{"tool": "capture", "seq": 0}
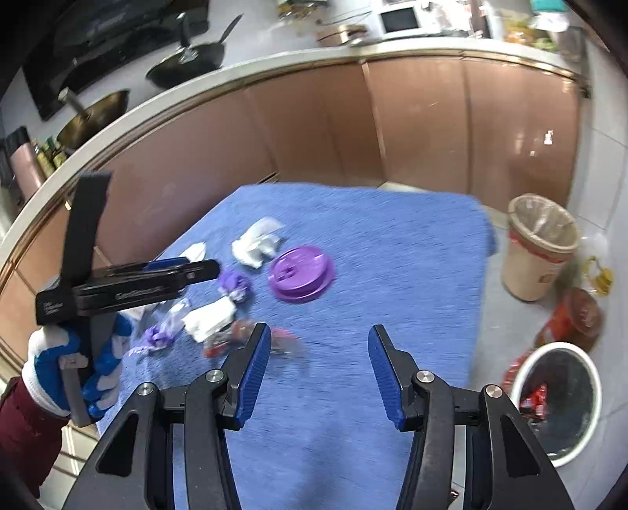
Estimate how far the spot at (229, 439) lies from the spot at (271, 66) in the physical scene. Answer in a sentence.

Going straight from the spot at (271, 66) to the spot at (229, 439) covers 832 mm.

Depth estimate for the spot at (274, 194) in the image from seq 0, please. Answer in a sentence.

As far as I can tell, the spot at (274, 194) in the image from seq 0 is 483 mm from the camera.

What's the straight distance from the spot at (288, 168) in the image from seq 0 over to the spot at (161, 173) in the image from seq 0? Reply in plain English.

Straight-line distance, the spot at (288, 168) in the image from seq 0 to the spot at (161, 173) in the image from seq 0: 404 mm.

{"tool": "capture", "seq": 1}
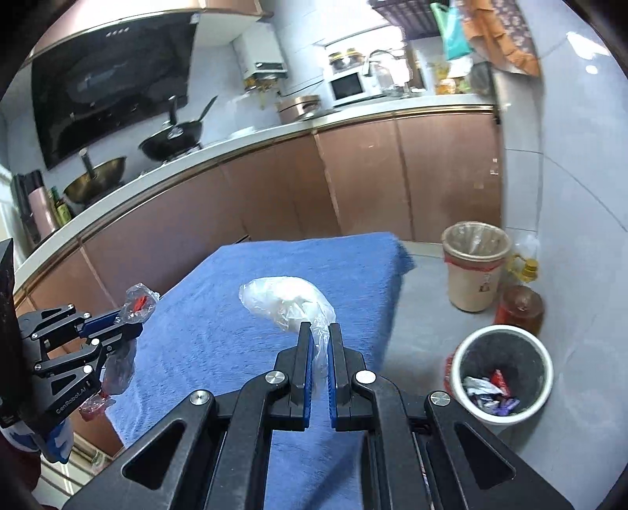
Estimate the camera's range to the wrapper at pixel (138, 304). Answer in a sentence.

In camera coordinates, the wrapper at pixel (138, 304) has a depth of 155 mm.

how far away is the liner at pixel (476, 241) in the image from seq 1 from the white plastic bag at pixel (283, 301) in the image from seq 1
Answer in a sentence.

Taking depth into account, the white plastic bag at pixel (283, 301) in the image from seq 1 and the liner at pixel (476, 241) in the image from seq 1 are 919 mm apart.

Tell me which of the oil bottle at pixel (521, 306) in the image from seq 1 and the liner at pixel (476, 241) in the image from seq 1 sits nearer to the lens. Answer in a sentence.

Between the oil bottle at pixel (521, 306) in the image from seq 1 and the liner at pixel (476, 241) in the image from seq 1, the one that comes first in depth is the oil bottle.

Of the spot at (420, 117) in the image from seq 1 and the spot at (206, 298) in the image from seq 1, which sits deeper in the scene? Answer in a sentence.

When the spot at (420, 117) in the image from seq 1 and the spot at (206, 298) in the image from seq 1 are compared by camera distance, the farther is the spot at (420, 117) in the image from seq 1.

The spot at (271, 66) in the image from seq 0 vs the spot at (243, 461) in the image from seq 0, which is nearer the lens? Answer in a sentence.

Of the spot at (243, 461) in the image from seq 0 and the spot at (271, 66) in the image from seq 0, the one nearer the lens is the spot at (243, 461) in the image from seq 0.

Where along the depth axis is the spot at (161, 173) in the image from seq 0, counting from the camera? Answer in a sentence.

The depth of the spot at (161, 173) in the image from seq 0 is 470 mm.

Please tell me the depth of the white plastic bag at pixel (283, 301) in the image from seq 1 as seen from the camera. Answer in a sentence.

Seen from the camera, the white plastic bag at pixel (283, 301) in the image from seq 1 lies at a depth of 143 mm.

